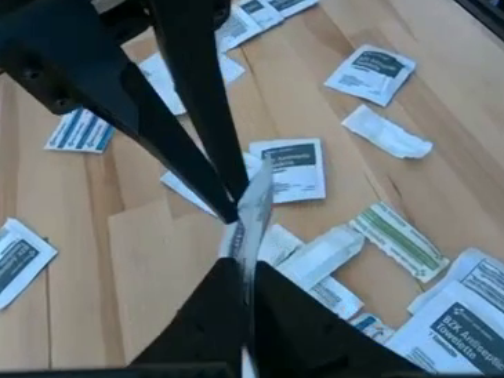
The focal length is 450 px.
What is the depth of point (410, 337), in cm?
22.1
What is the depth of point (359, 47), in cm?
35.4
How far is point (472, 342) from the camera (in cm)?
21.3
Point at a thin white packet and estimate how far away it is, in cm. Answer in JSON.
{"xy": [374, 127], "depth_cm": 30.4}
